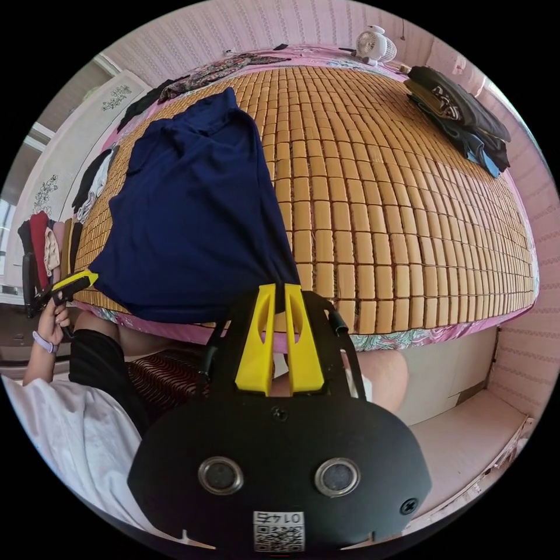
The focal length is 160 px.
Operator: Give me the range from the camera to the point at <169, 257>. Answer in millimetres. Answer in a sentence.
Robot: The point at <169, 257> lies at roughly 163 millimetres from the camera.
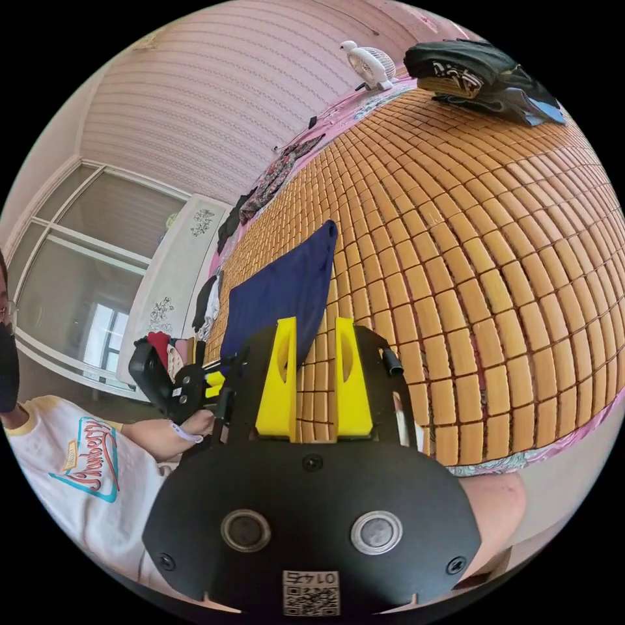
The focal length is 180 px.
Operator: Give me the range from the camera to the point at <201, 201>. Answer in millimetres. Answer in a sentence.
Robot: The point at <201, 201> lies at roughly 1365 millimetres from the camera.
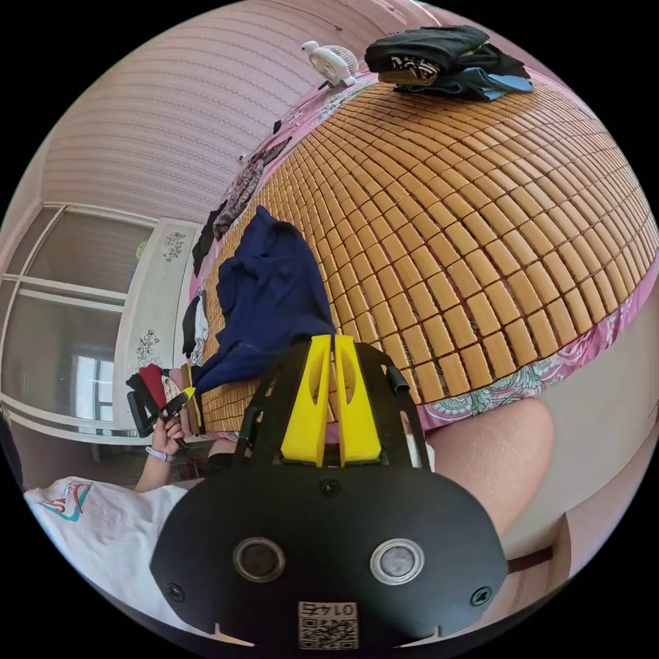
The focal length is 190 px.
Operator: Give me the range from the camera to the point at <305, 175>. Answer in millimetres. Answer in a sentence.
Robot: The point at <305, 175> lies at roughly 351 millimetres from the camera.
